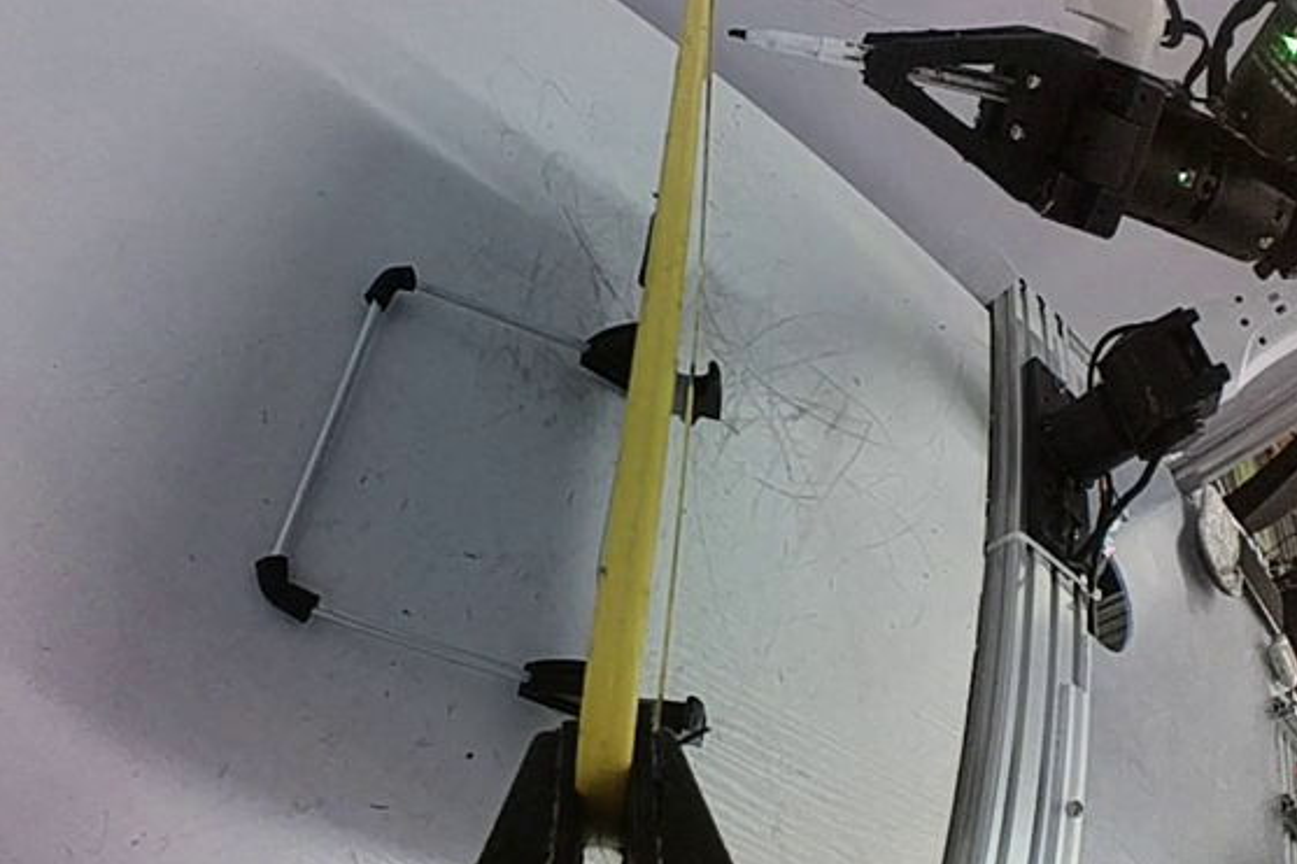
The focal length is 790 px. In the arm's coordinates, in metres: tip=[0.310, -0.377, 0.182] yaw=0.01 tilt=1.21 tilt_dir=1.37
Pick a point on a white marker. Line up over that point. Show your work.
White marker: pixel (834, 52)
Spot straight below the gripper: (343, 832)
Gap right in the picture: about 0.087 m
Gap up in the picture: about 0.246 m
Picture right, in the arm's axes = (cos(yaw), sin(yaw)) = (cos(0.01), sin(0.01)) = (1.000, 0.010)
Picture up, in the arm's axes = (-sin(yaw), cos(yaw)) = (-0.010, 1.000)
Move = gap right * picture right + gap up * picture up = 0.087 * (1.000, 0.010) + 0.246 * (-0.010, 1.000) = (0.085, 0.247) m
Target = tip + move = (0.310, -0.377) + (0.085, 0.247) = (0.395, -0.130) m
Distance to move = sqrt(0.085^2 + 0.247^2) = 0.261 m
Lined up before the move (within 0.02 m)? 0.261 >= 0.02, so no
